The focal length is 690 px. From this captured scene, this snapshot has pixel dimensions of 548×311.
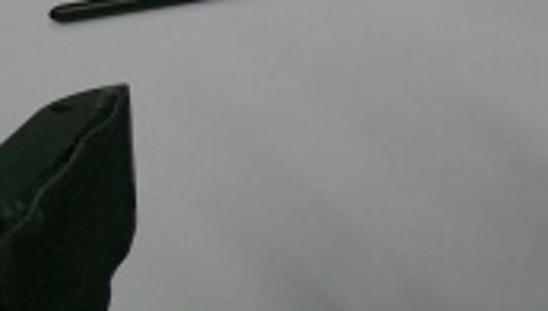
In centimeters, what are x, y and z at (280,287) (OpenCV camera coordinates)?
(0.2, 3.2, 17.6)

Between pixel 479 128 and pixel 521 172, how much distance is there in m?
0.02

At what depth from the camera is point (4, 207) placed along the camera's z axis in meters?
0.07

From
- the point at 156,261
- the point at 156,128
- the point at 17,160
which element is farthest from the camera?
the point at 156,128

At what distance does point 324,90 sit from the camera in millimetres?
204

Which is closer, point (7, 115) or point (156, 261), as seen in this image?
point (156, 261)

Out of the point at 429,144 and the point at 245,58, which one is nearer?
the point at 429,144

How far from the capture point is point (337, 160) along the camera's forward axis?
19.1 centimetres

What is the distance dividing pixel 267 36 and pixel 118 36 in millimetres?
50

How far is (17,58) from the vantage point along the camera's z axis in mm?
228

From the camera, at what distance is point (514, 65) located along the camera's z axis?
0.20m

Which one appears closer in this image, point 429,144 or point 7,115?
point 429,144

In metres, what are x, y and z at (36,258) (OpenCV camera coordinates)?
(-0.023, 0.010, 0.071)

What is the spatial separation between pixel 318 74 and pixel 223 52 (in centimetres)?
3.2

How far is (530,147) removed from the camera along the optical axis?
184 millimetres

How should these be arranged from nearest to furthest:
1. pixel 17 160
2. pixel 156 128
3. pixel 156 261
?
pixel 17 160 < pixel 156 261 < pixel 156 128

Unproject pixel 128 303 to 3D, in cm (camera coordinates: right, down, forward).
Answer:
(-3.6, 3.6, 18.0)

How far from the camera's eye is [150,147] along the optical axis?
0.665 ft

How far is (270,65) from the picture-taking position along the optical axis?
0.695 feet

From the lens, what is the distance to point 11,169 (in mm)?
76

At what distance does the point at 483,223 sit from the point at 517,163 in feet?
0.07

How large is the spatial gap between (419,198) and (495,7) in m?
0.07

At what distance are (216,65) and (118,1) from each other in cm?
4.5
